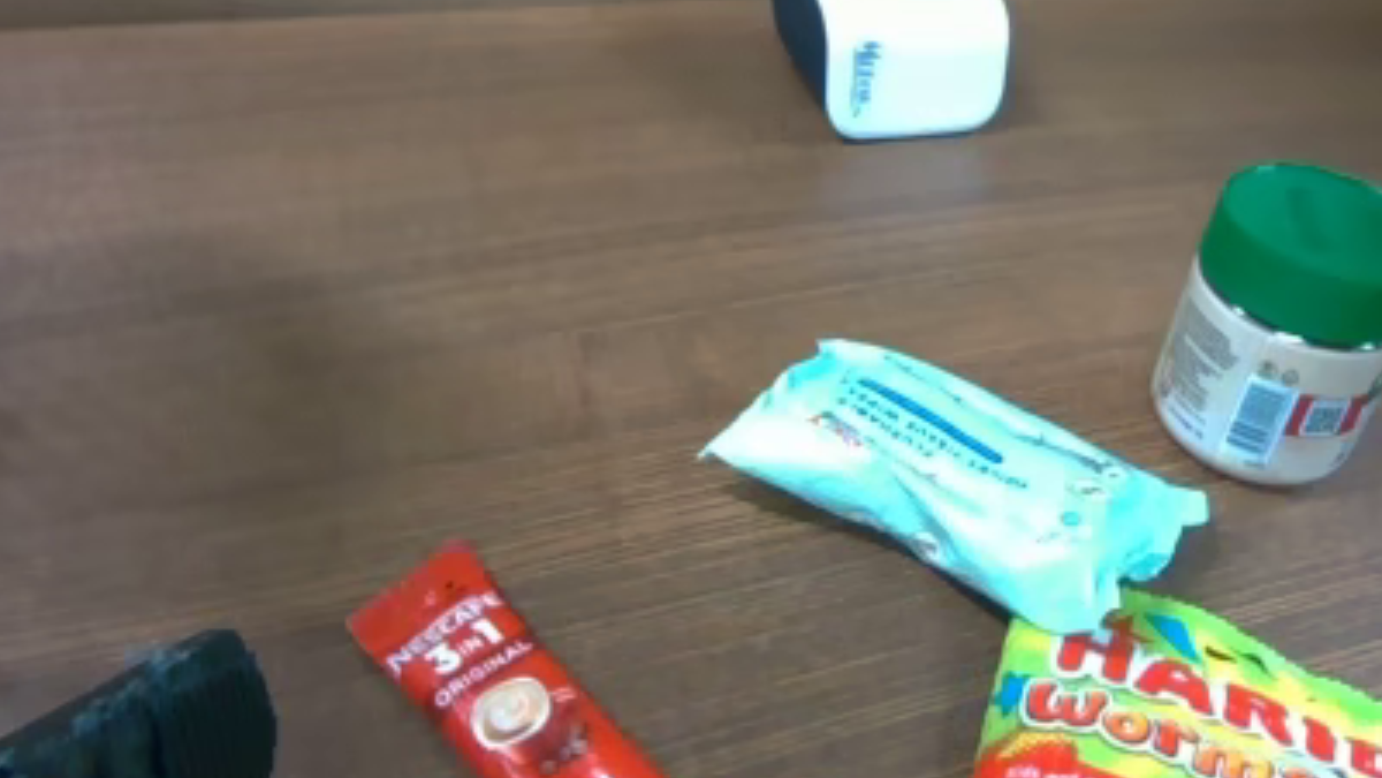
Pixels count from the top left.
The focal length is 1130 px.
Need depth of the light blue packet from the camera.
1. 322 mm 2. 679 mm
1.
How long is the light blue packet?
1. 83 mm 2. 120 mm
2.
